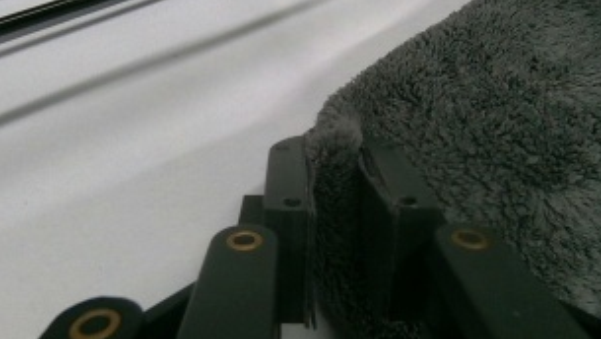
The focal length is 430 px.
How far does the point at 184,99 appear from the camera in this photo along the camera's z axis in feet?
0.390

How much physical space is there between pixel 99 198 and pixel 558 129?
114mm

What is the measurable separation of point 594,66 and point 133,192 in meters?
0.125

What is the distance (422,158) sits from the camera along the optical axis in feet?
0.329

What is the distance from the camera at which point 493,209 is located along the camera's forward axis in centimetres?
9.9

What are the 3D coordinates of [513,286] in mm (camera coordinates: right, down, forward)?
(27, 15, 57)

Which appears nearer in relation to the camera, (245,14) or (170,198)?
(170,198)

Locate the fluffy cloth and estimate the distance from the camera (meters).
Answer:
(542, 111), 0.105 meters

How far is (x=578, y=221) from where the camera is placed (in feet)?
0.323

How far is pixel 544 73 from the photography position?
10.9 centimetres

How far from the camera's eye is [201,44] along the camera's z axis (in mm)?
126

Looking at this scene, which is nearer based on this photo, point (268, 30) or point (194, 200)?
point (194, 200)

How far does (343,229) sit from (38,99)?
0.087 m

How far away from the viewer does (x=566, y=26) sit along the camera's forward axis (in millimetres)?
117

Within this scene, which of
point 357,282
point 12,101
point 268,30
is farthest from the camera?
point 268,30

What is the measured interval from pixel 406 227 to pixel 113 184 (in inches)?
2.94

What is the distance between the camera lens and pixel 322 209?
0.298 ft

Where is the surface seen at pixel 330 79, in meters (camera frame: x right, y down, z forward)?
(0.009, -0.028, 0.131)
